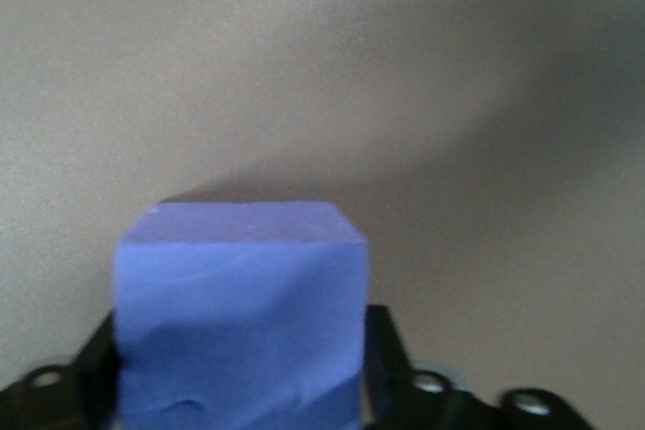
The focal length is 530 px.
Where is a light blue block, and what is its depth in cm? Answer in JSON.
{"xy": [240, 313], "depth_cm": 12.7}
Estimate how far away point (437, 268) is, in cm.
18.2
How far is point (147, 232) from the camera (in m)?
0.137
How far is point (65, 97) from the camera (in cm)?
17.2
